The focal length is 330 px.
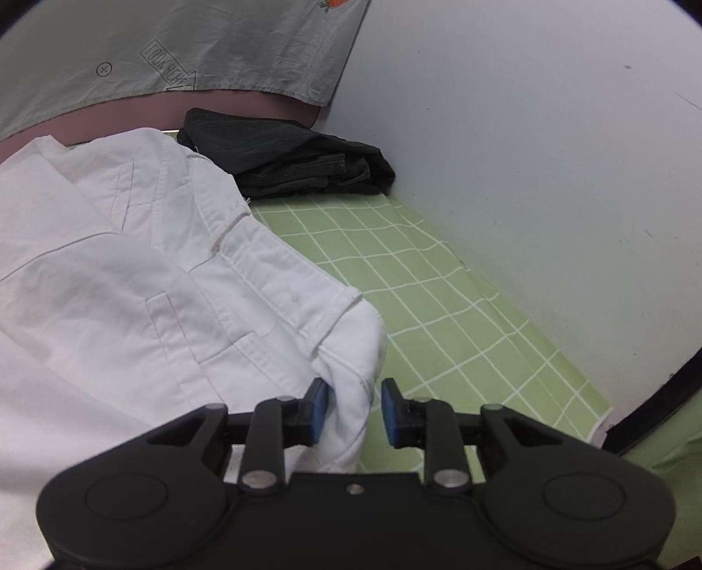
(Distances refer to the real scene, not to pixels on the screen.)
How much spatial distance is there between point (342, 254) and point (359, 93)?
336 millimetres

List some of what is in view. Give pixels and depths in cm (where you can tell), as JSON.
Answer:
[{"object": "white wall", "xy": [548, 153], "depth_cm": 26.2}, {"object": "trousers", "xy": [197, 262]}, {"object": "sheet", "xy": [438, 298], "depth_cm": 30.9}, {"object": "black garment", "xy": [289, 153], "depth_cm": 33.3}]

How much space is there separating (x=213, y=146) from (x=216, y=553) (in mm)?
388

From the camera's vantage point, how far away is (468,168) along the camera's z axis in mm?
344

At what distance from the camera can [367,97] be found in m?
0.451

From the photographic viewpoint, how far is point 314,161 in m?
0.351

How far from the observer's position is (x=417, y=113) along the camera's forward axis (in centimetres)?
38.3

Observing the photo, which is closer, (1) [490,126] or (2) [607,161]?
(2) [607,161]

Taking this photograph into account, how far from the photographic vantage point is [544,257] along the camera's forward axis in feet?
0.961

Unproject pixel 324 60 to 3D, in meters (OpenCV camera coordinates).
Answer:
(-0.056, -0.419, 0.454)

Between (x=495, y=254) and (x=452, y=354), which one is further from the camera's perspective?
(x=495, y=254)

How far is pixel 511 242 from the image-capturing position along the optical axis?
0.323 m

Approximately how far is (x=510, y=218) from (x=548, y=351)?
0.146 meters

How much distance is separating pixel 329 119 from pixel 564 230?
1.502 ft

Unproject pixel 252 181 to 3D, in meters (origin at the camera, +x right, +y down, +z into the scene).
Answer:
(-0.108, -0.126, 0.312)

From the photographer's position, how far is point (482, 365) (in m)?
0.259

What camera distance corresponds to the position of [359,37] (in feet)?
1.407

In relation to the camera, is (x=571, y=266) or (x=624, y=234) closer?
(x=624, y=234)
